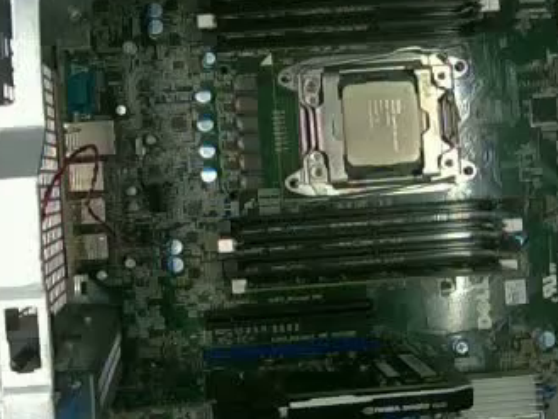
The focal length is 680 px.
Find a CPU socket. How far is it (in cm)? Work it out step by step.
Location: (379, 131)
Opposite edges: (298, 129), (459, 117)
Span in the image = sqrt((459 - 298)**2 + (129 - 117)**2) = 161 px
True span ~ 8.6 cm
Depth = focal length * true span / span in the image = 680 * 8.6 / 161 = 36.3 cm
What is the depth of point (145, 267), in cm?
35.5
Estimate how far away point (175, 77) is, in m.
0.359
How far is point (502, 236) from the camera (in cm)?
35.1
